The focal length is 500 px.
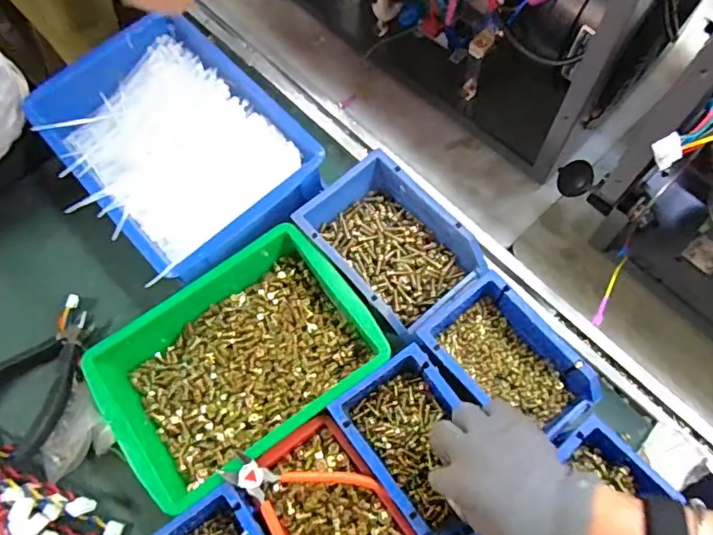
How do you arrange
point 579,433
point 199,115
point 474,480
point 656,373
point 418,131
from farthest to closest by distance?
point 418,131 → point 199,115 → point 656,373 → point 579,433 → point 474,480

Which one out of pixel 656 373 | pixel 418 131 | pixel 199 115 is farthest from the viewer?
pixel 418 131

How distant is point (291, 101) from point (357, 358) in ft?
1.210

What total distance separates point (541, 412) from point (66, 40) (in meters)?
1.011

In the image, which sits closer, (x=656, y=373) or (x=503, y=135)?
(x=656, y=373)

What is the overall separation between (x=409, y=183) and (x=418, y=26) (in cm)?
28.4

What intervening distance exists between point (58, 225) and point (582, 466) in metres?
0.631

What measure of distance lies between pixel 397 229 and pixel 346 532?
1.004 ft

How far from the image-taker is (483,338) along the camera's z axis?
49.8 cm

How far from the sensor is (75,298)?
1.884ft

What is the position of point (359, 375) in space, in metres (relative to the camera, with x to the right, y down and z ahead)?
(0.004, 0.101, 0.461)

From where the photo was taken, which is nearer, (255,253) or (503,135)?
(255,253)

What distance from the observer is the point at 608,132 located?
0.655 metres

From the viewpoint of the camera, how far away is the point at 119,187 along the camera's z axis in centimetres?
55.2

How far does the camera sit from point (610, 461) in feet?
1.391

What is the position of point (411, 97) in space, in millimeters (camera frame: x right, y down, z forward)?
(74, -217, 675)

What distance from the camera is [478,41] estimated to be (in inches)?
24.19

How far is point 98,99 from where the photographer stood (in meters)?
0.630

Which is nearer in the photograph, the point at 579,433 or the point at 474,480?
the point at 474,480

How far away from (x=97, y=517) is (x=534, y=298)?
1.659 ft

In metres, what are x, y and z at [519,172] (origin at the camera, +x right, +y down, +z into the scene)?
(0.200, -0.114, 0.620)

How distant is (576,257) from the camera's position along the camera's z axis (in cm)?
57.3

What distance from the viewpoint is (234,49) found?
72.9cm
